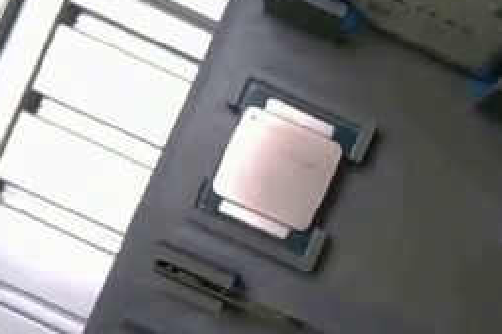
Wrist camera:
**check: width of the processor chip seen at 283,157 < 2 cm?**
no

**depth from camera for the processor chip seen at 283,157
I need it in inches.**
11.9 in

